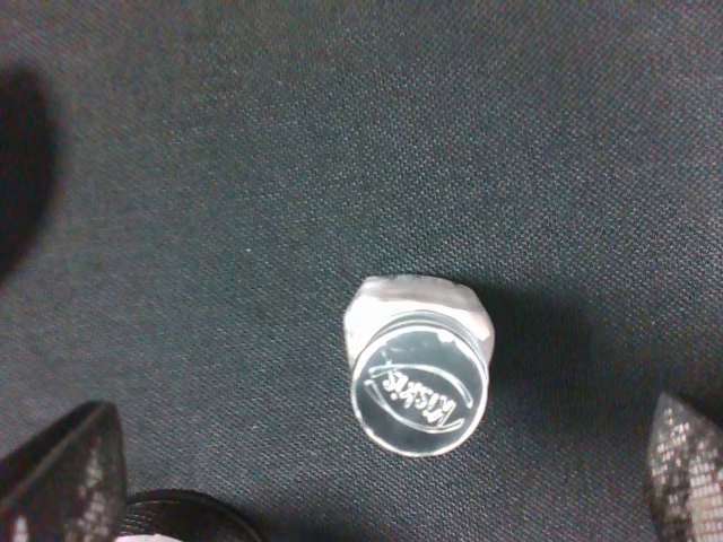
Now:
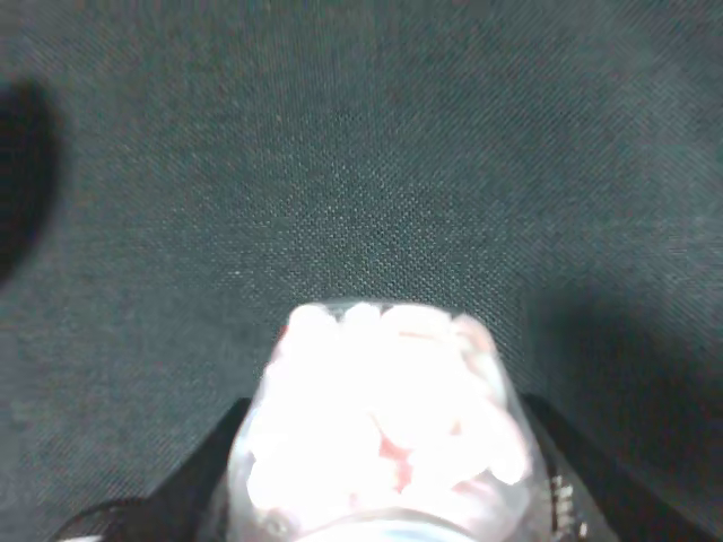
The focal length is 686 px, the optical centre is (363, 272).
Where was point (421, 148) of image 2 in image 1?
[434, 102]
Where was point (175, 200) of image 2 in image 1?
[179, 178]
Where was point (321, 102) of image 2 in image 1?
[323, 61]
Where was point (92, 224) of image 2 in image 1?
[95, 209]
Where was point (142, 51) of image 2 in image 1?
[134, 23]
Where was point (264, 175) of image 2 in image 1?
[270, 144]
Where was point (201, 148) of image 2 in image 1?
[202, 121]
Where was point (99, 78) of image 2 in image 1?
[92, 56]
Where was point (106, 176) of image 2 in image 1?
[106, 158]
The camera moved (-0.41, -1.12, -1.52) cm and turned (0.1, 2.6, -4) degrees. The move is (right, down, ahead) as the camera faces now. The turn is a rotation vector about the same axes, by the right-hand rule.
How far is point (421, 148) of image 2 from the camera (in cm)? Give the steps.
Same point in image 1: (434, 102)
Lens distortion: small
Corrected for the turn = (434, 102) rotated by (-0.1, -2.6, 4) degrees = (414, 108)
Disparity in y = 108 - 148 = -40 px
Pixels from centre = 108 - 272 = -164 px
Depth = (focal length * move down - pixels from centre * move ahead) / disparity = (686 * (-1.12) - (-164) * (-1.52)) / (-40) = (-768.32 - 249.28) / (-40) = -1017.6 / (-40) = 25.4 cm
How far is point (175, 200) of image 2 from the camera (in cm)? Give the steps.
Same point in image 1: (179, 178)
Lens distortion: small
Corrected for the turn = (179, 178) rotated by (-0.1, -2.6, 4) degrees = (152, 164)
Disparity in y = 164 - 200 = -36 px
Pixels from centre = 164 - 272 = -108 px
Depth = (focal length * move down - pixels from centre * move ahead) / disparity = (686 * (-1.12) - (-108) * (-1.52)) / (-36) = (-768.32 - 164.16) / (-36) = -932.48 / (-36) = 25.9 cm
